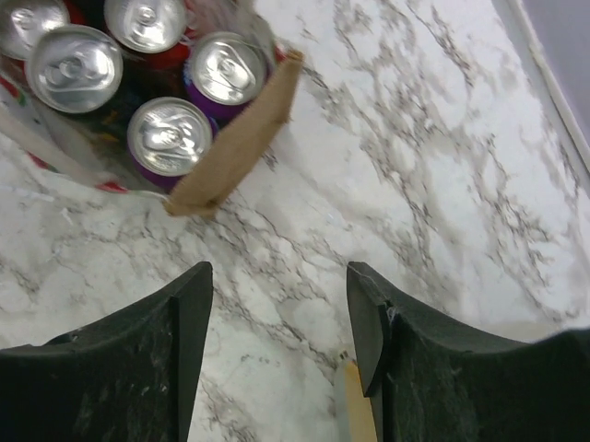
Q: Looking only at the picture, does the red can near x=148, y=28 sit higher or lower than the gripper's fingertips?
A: higher
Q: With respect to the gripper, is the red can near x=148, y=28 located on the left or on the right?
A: left
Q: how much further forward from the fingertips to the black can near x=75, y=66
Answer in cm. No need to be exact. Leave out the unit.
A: 13
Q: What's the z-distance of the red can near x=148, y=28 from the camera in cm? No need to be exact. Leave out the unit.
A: 25
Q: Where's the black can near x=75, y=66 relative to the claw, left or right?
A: left
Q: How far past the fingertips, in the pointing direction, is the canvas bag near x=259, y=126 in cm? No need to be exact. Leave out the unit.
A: 15
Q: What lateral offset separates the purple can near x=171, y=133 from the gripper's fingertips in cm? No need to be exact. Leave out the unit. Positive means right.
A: -8
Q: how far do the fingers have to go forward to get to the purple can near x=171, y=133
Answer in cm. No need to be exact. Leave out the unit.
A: 12
